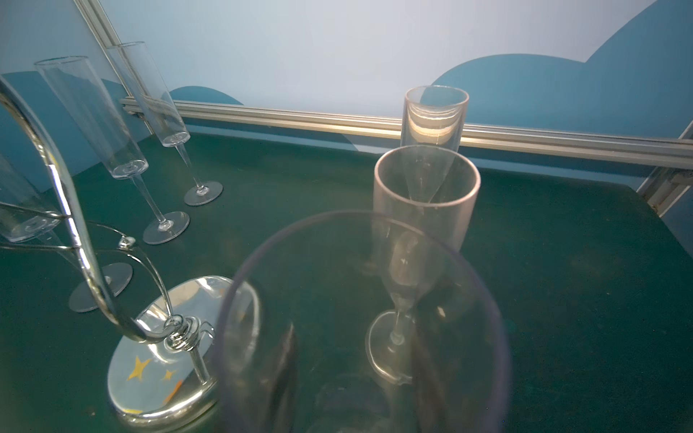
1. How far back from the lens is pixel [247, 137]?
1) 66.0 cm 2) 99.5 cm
1
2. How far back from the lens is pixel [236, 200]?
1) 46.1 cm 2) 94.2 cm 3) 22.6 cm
1
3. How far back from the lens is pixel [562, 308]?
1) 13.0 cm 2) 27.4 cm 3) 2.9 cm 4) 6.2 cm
2
